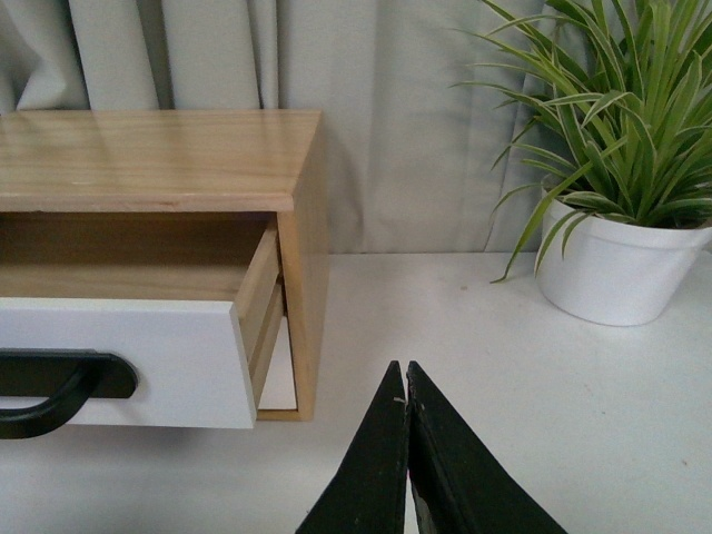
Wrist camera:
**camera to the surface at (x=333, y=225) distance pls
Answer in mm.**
620 mm from the camera.

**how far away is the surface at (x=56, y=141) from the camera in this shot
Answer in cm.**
The surface at (x=56, y=141) sits about 39.6 cm away.

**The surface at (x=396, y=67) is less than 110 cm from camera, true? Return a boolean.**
True

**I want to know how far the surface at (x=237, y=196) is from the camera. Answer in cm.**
Somewhere near 27.8 cm.

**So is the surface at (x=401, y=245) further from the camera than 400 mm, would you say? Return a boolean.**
True

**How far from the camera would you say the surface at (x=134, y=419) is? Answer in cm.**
23.1 cm.

